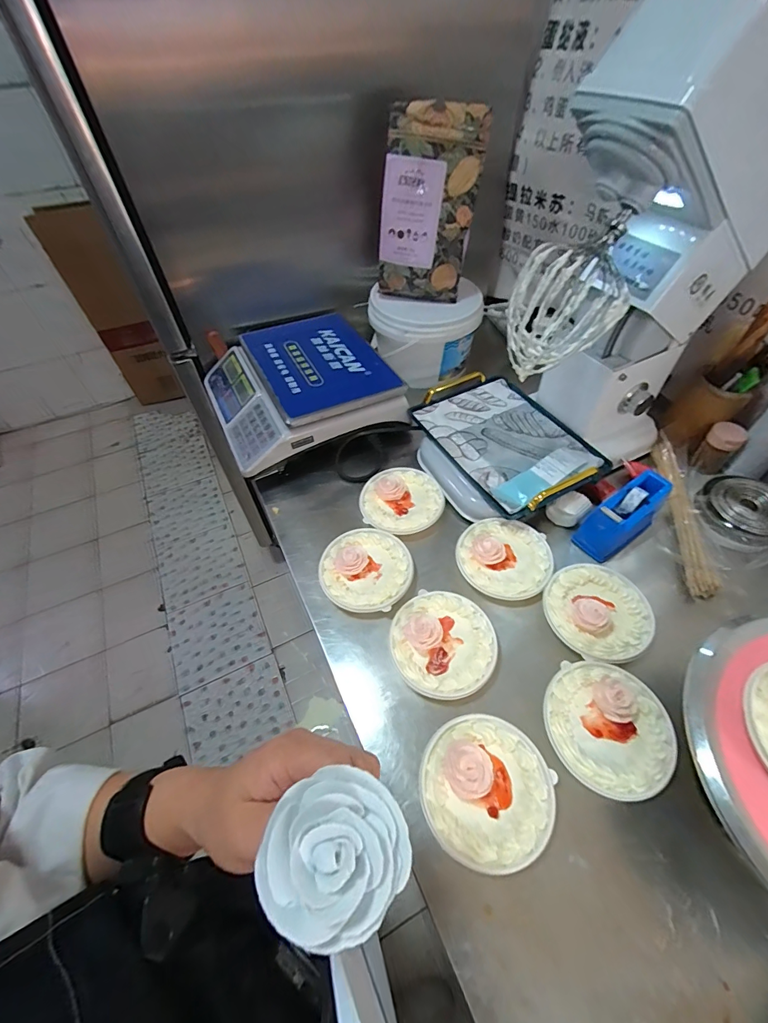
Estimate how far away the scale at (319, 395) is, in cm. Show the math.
Edges: (227, 440), (400, 378)
Real size ≈ 36.4 cm
Size in the image = √((400 − 227)² + (440 − 378)²) = 184 px
Focal length ≈ 410 px
Depth = focal length × real size / size in the image = 410 × 36.4 / 184 = 81.1 cm
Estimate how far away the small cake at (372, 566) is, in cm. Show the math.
Edges: (318, 570), (414, 570)
Real size ≈ 14.3 cm
Size in the image = 414 − 318 = 96 px
Depth = focal length × real size / size in the image = 410 × 14.3 / 96 = 61.1 cm
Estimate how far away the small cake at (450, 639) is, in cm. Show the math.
Edges: (443, 591), (443, 701)
Real size ≈ 14.4 cm
Size in the image = 701 − 591 = 110 px
Depth = focal length × real size / size in the image = 410 × 14.4 / 110 = 53.7 cm
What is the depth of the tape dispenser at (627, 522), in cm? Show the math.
Edges: (582, 551), (665, 479)
Real size ≈ 16.7 cm
Size in the image = √((665 − 582)² + (551 − 479)²) = 110 px
Depth = focal length × real size / size in the image = 410 × 16.7 / 110 = 62.2 cm
